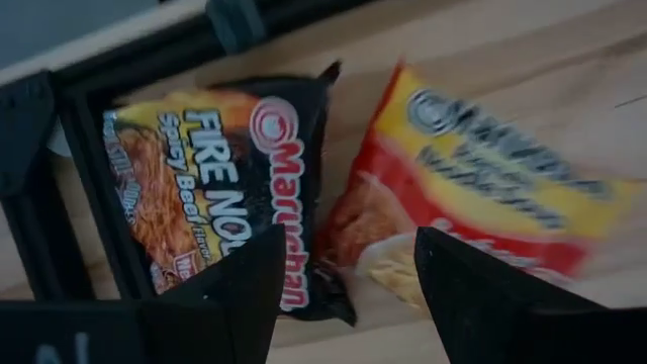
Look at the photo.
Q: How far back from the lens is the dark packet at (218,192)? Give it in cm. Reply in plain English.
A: From the lens, the dark packet at (218,192) is about 14.8 centimeters away.
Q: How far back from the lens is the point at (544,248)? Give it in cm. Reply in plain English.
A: From the lens, the point at (544,248) is about 14.3 centimeters away.
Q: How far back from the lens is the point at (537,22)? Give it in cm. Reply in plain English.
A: From the lens, the point at (537,22) is about 16.6 centimeters away.
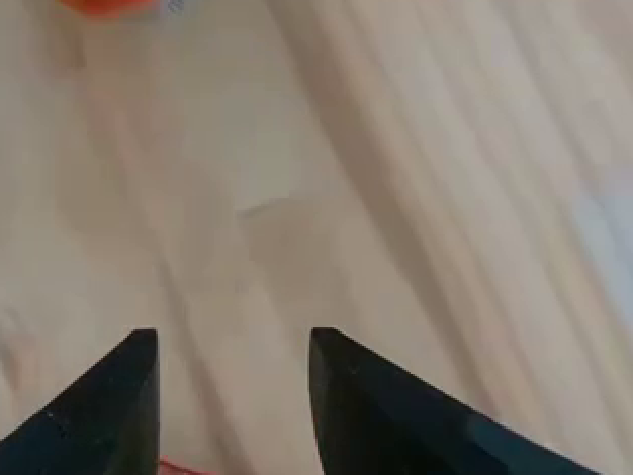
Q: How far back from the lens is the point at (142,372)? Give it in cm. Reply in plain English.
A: From the lens, the point at (142,372) is about 8.4 centimeters away.
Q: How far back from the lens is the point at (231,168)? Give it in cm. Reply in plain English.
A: From the lens, the point at (231,168) is about 35.8 centimeters away.
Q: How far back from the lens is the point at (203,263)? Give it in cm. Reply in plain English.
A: From the lens, the point at (203,263) is about 34.0 centimeters away.
